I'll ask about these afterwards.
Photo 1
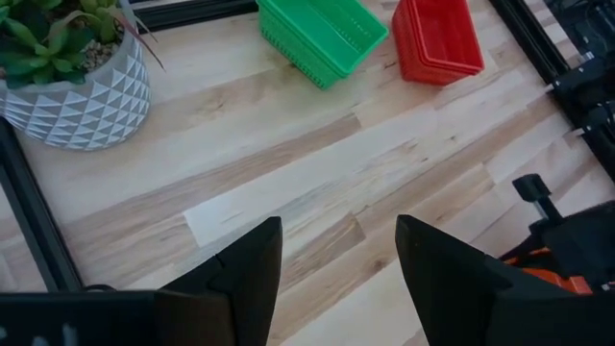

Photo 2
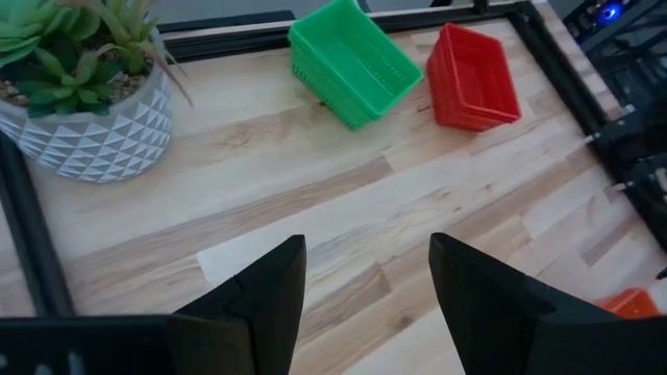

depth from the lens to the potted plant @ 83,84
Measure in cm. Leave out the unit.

23.4

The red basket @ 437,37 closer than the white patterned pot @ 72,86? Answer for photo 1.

No

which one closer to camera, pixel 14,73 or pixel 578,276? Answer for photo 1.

pixel 14,73

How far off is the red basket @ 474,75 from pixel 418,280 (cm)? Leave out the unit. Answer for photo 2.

37.9

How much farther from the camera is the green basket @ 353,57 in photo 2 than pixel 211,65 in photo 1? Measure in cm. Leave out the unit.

9.5

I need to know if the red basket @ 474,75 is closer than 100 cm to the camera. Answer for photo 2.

Yes

